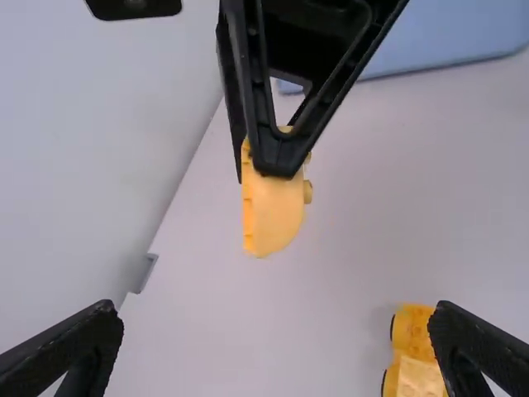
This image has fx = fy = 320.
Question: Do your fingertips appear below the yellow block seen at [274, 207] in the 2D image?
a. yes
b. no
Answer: a.

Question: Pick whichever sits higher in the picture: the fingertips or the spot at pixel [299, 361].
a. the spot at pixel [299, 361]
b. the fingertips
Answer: b.

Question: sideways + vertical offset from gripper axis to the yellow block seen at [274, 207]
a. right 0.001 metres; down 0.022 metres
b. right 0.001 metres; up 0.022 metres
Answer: b.

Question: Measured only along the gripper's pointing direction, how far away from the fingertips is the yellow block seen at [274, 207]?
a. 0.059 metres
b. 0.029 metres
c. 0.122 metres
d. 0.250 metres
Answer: b.

